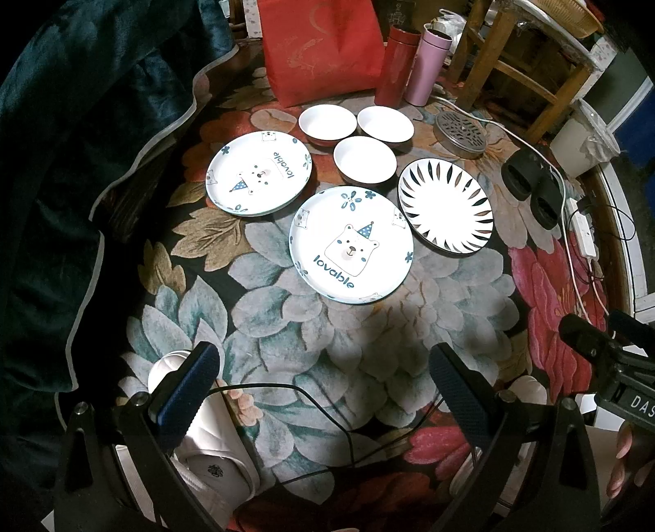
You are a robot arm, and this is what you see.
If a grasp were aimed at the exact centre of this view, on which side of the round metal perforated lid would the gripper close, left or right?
left
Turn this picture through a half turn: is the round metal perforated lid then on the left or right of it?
left
